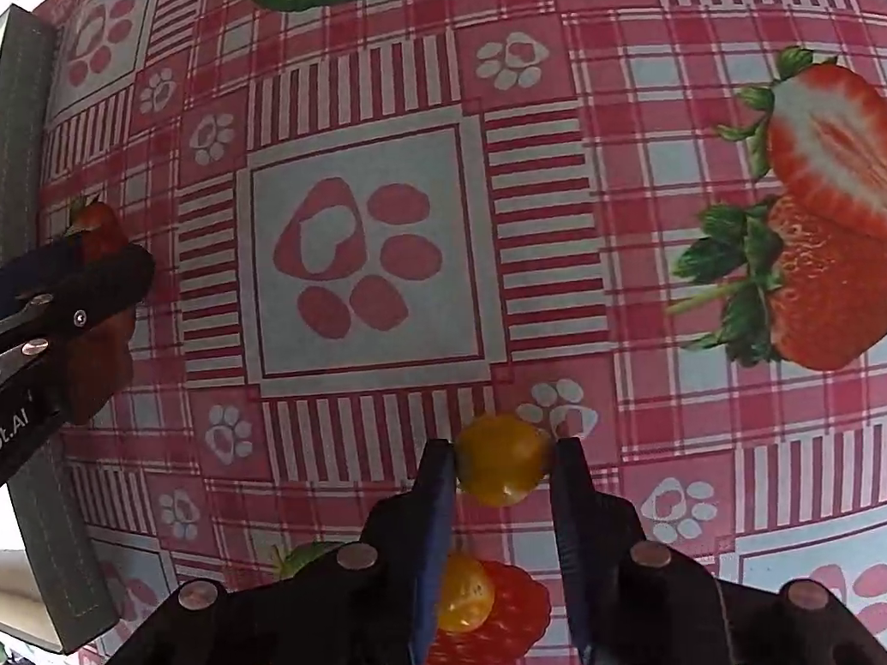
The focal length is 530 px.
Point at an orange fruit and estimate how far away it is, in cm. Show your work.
Pixel: (500, 452)
Edge pixels: (502, 415), (502, 506)
Apparent size = 506 - 415 = 91 px
Actual size: about 2.2 cm
Distance from the camera = focal length * actual size / apparent size = 530 * 2.2 / 91 = 12.8 cm
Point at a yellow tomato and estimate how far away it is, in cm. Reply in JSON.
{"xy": [467, 587], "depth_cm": 11.7}
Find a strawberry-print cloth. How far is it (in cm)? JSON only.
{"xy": [415, 208], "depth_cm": 13.4}
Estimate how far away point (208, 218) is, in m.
0.144
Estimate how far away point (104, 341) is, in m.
0.151
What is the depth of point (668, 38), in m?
0.124
